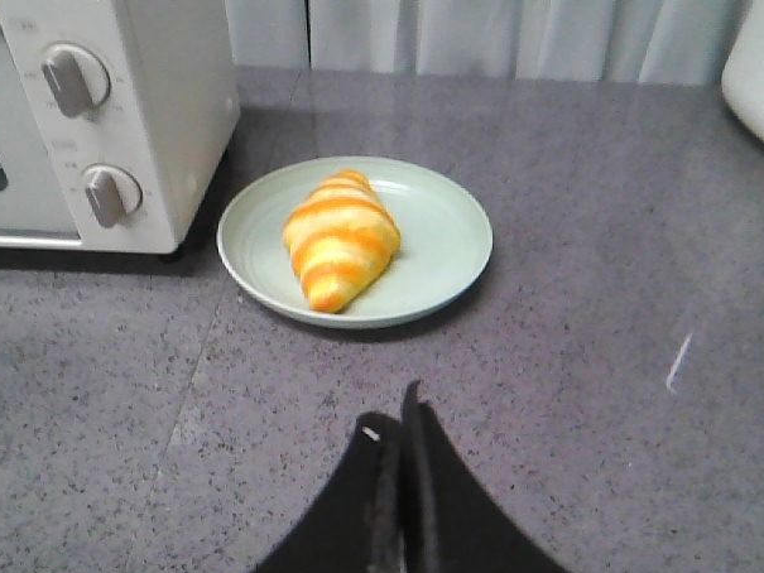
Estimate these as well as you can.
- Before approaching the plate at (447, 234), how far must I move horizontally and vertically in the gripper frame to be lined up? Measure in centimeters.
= 4.1 to the right and 5.7 down
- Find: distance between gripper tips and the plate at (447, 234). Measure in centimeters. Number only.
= 37.1
